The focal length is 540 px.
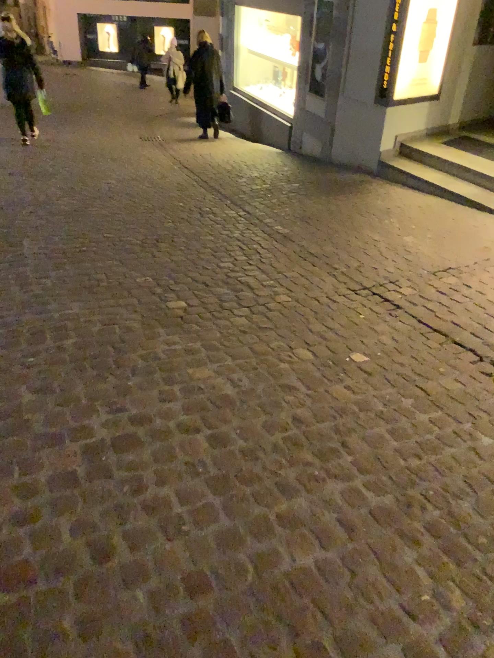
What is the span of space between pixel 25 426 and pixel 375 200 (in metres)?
3.87

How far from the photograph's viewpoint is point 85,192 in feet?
15.8

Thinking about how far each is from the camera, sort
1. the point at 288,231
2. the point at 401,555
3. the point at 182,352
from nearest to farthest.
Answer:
the point at 401,555 → the point at 182,352 → the point at 288,231

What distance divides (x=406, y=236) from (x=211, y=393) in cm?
260

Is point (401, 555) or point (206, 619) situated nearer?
point (206, 619)

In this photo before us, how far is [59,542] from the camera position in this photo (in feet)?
4.94

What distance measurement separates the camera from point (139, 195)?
487cm

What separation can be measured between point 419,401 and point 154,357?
1.16 meters

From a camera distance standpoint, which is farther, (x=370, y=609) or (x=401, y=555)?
(x=401, y=555)

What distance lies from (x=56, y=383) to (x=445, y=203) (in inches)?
155

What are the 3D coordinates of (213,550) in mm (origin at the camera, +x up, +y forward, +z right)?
(-636, 1518, -90)

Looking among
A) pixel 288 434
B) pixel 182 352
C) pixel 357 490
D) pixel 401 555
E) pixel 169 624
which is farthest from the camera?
pixel 182 352

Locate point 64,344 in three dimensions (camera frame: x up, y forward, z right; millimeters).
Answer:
(-103, 2494, -831)

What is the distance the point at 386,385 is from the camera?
7.75 ft

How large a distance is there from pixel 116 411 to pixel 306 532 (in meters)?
0.86

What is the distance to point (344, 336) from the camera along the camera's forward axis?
2754mm

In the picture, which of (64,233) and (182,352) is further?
(64,233)

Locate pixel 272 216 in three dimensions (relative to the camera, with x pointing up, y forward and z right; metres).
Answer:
(0.89, 4.57, 0.22)

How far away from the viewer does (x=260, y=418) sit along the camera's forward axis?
208 cm

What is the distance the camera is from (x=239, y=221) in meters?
4.44

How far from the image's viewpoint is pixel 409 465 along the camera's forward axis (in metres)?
1.89

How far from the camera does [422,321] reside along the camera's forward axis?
2986 millimetres

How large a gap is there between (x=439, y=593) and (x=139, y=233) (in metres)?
3.21
